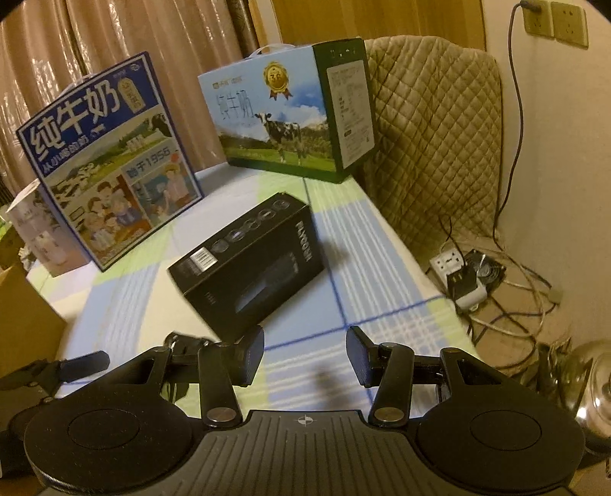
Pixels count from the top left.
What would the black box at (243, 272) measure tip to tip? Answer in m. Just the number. 0.124
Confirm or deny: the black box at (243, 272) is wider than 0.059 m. Yes
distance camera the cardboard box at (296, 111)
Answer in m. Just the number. 0.351
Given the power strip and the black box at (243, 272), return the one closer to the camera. black box
